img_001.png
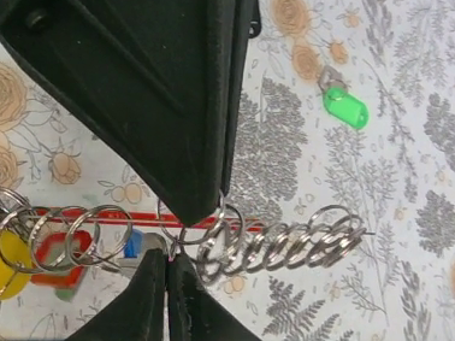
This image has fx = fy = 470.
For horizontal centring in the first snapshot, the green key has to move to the left.
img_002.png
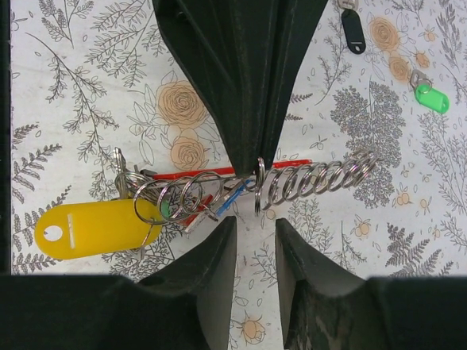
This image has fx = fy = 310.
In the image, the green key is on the right.
